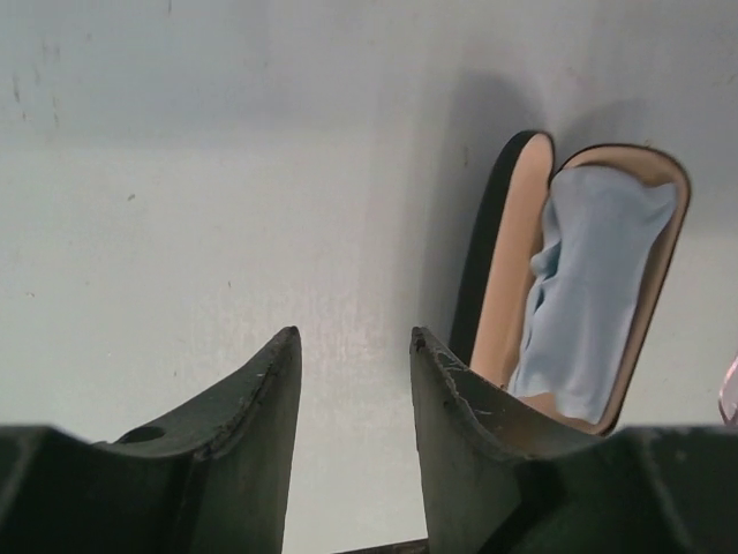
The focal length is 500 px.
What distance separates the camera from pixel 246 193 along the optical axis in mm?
219

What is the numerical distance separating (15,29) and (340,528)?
29.1cm

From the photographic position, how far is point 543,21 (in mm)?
229

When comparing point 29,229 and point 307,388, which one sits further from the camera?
point 307,388

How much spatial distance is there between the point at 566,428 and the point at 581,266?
199mm

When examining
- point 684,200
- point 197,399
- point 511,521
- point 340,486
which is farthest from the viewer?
point 340,486

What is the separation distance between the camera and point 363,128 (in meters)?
0.223

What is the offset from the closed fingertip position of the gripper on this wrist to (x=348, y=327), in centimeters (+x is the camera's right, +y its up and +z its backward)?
(-0.6, -0.7, -10.4)

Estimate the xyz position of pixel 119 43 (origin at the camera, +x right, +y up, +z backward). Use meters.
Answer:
(-0.097, 0.090, -0.188)

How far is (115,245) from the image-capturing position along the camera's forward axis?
21.1 centimetres

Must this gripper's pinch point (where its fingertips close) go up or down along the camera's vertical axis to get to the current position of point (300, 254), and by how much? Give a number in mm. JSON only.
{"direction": "up", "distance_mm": 29}

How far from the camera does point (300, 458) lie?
0.271m

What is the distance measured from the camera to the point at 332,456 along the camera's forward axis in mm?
276

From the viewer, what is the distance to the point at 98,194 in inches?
7.99

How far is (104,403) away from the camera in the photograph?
9.13 inches

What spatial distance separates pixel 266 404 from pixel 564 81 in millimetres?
222

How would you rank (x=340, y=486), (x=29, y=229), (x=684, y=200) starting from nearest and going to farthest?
(x=29, y=229) < (x=684, y=200) < (x=340, y=486)

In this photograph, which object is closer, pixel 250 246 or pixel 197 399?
pixel 197 399

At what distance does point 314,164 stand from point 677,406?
29.4 cm

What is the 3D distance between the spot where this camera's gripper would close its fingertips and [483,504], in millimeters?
92

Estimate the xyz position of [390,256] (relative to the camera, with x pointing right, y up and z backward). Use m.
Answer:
(0.010, 0.010, -0.247)

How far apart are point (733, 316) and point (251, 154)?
0.317 meters

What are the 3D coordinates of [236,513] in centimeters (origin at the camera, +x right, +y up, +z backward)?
(-1.9, -3.4, -7.0)

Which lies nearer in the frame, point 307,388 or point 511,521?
point 511,521

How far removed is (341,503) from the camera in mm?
289

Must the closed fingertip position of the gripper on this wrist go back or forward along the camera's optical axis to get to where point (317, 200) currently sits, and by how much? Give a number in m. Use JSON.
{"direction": "forward", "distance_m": 0.079}
